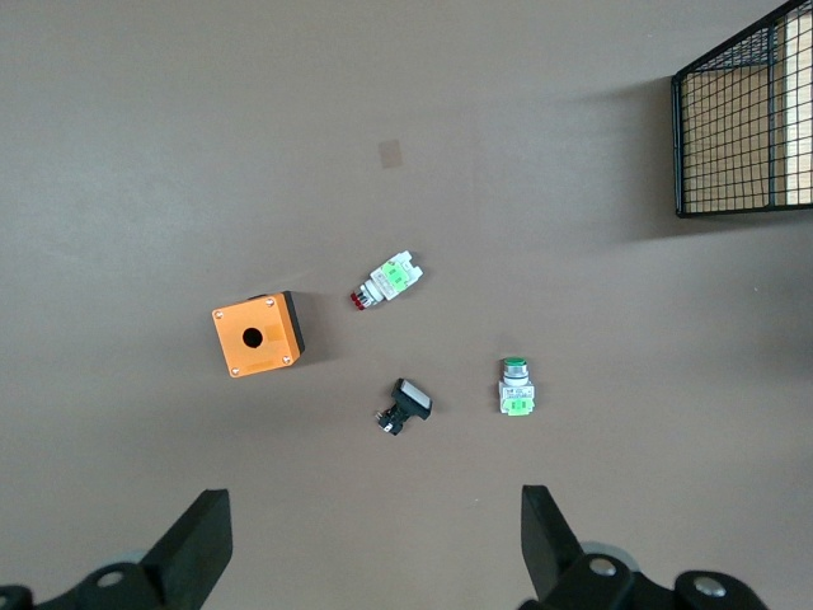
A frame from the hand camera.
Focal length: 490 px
The red button @ 384,280: still ahead of the fingertips after they advance 0.86 m in the direction they face? (Y/N) -> N.
In the end effector frame, what up/down move lines me up with the red button @ 384,280? Round it. -> 0.06 m up.
